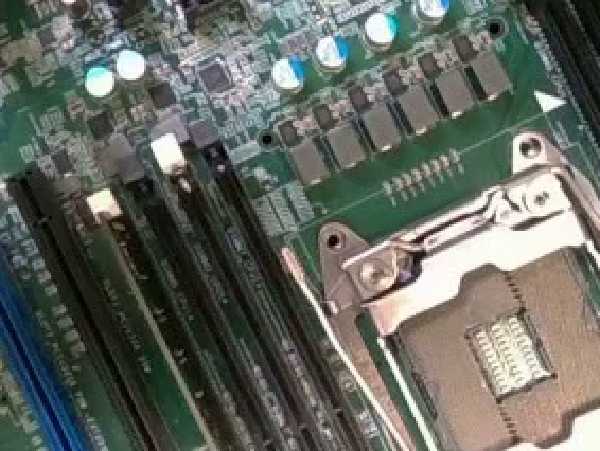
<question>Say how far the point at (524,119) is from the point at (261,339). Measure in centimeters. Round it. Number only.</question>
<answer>9</answer>
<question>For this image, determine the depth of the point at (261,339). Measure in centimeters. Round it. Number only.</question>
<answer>22</answer>
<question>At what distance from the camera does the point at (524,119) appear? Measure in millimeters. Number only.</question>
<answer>230</answer>
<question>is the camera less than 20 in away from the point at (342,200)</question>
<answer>yes</answer>
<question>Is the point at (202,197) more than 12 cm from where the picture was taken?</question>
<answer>yes</answer>
